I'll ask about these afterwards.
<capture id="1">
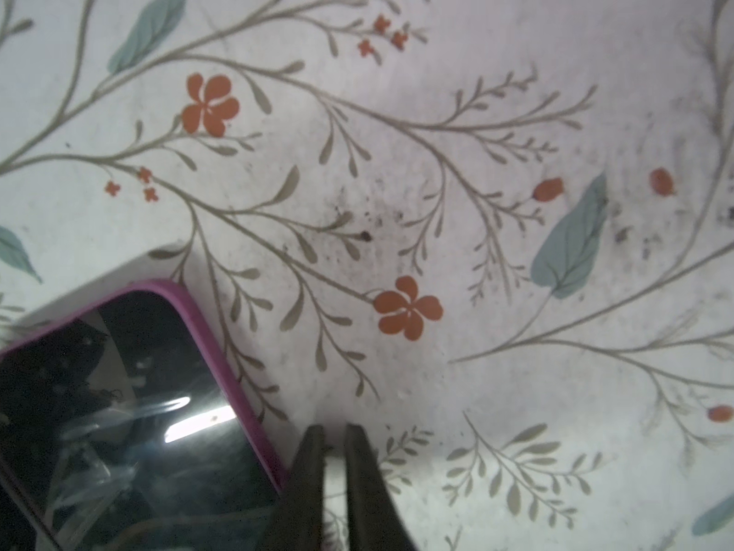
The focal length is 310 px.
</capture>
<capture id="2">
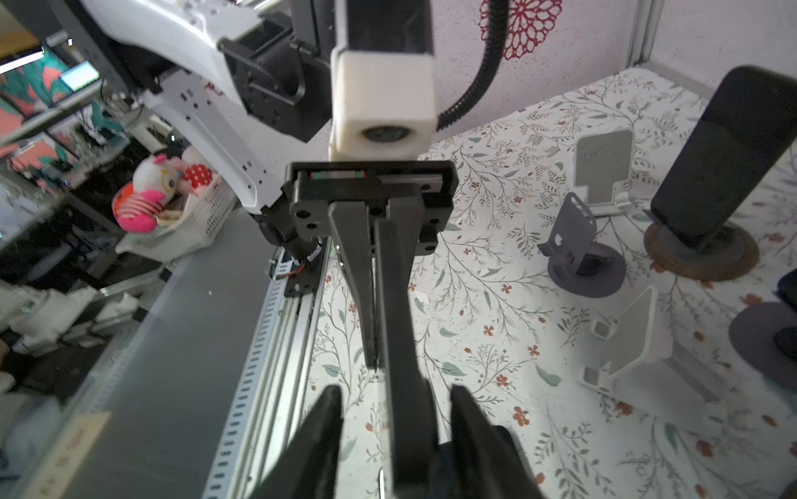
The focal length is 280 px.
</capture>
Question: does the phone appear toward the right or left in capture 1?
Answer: Left

